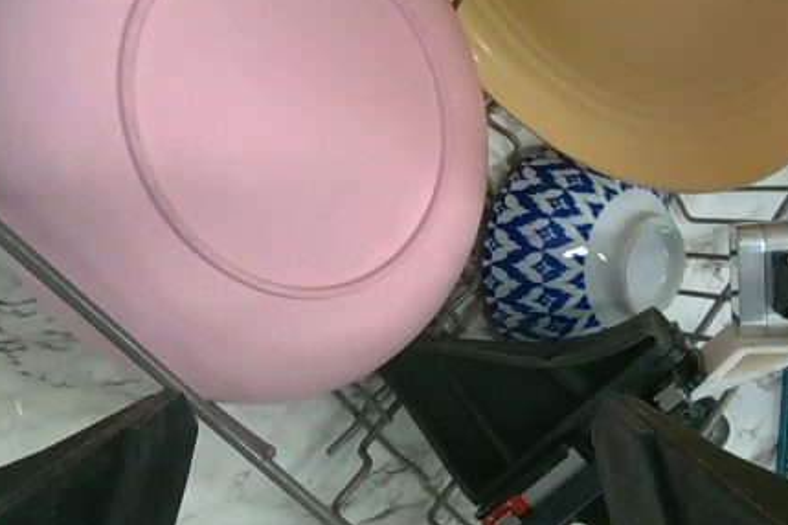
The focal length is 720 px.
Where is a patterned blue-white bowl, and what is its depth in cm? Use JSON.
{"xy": [585, 246], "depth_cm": 32.7}
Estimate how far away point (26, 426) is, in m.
0.260
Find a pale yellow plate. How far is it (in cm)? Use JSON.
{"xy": [669, 22], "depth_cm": 25.1}
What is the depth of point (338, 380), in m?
0.269
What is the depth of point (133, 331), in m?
0.216
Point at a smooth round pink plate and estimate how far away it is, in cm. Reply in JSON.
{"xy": [221, 105], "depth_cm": 22.1}
